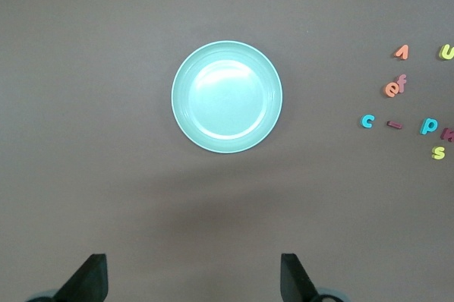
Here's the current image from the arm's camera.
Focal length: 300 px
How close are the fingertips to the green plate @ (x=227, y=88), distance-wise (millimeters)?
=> 412 mm
